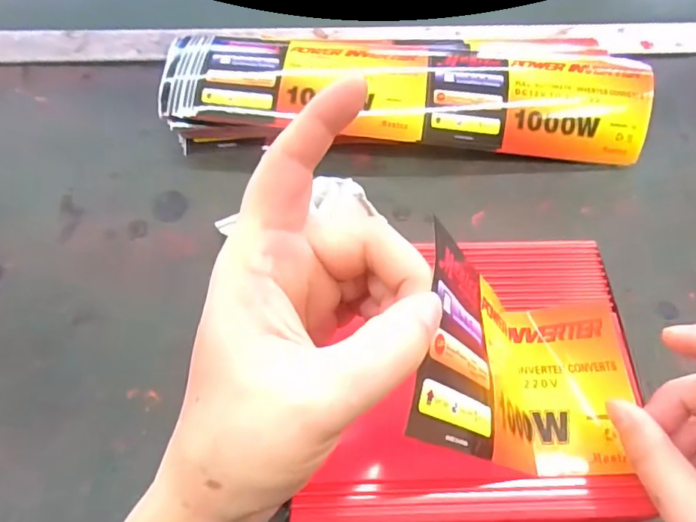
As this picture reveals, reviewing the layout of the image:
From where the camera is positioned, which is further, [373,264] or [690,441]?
[690,441]

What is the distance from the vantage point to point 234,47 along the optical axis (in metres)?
0.418

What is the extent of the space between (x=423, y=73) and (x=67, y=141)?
280 mm

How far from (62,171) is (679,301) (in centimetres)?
44.8

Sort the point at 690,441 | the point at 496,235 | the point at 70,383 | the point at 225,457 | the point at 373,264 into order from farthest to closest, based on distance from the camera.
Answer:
1. the point at 496,235
2. the point at 70,383
3. the point at 690,441
4. the point at 373,264
5. the point at 225,457

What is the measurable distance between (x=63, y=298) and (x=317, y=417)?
0.920 feet

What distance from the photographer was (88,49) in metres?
0.466

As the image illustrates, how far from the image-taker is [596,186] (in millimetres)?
405

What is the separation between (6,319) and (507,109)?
376 millimetres

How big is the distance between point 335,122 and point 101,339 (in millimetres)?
244

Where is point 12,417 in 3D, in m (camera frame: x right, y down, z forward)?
(-0.200, 0.094, 0.325)

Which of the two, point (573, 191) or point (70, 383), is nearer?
point (70, 383)

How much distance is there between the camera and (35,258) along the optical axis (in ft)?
1.237

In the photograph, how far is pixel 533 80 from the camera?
0.401m

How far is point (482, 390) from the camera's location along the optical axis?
0.209 metres

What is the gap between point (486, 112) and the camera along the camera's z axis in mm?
399

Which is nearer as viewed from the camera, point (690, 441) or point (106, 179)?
point (690, 441)

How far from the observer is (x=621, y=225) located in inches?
15.22

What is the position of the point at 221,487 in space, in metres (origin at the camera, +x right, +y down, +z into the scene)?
(-0.039, 0.070, 0.167)

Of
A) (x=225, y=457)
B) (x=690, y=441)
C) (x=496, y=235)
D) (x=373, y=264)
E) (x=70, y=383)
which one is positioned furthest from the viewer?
(x=496, y=235)

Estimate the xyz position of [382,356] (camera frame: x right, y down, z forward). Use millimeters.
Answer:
(10, 28, 160)

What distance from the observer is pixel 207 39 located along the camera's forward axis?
42.9cm

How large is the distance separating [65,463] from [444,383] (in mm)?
251
